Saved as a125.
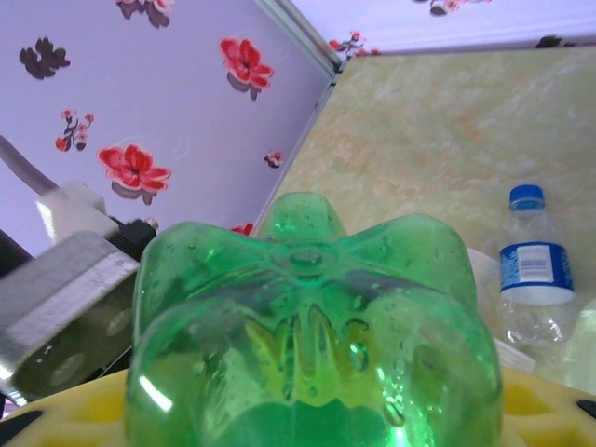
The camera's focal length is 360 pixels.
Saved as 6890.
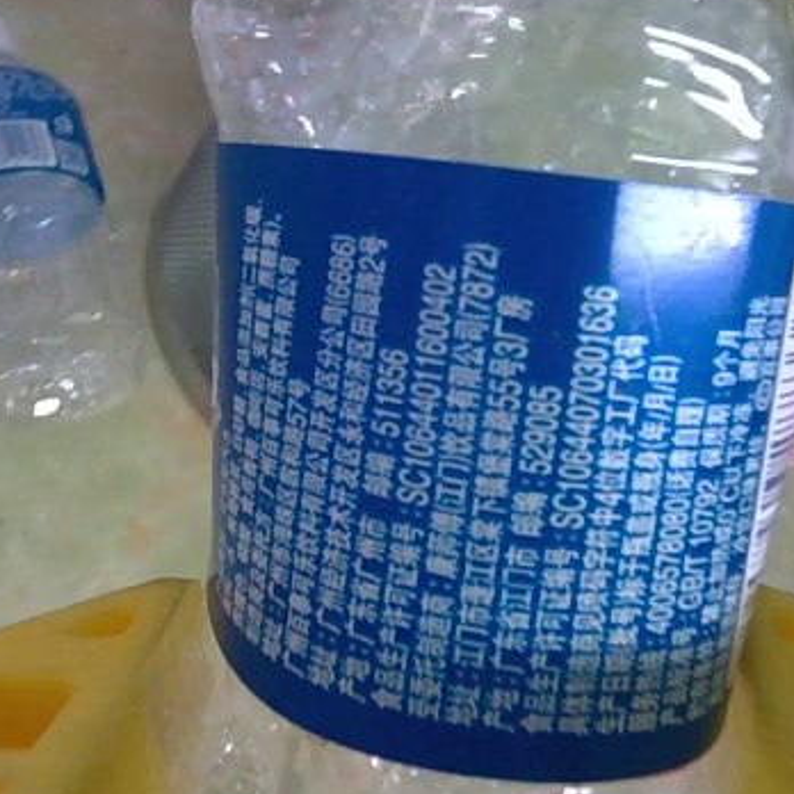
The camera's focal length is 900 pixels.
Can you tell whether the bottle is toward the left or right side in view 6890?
left

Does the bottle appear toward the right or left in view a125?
right

